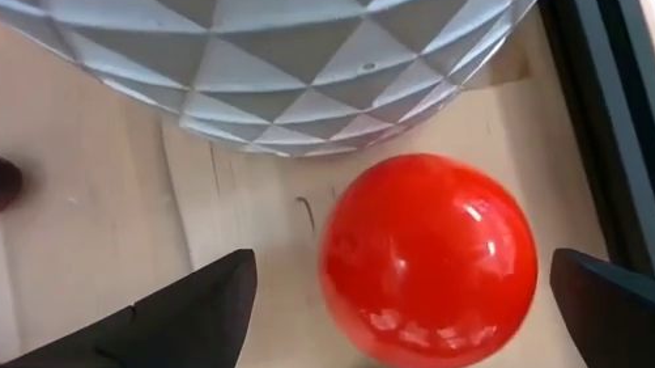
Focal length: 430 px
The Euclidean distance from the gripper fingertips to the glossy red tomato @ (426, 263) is 0.8 in.
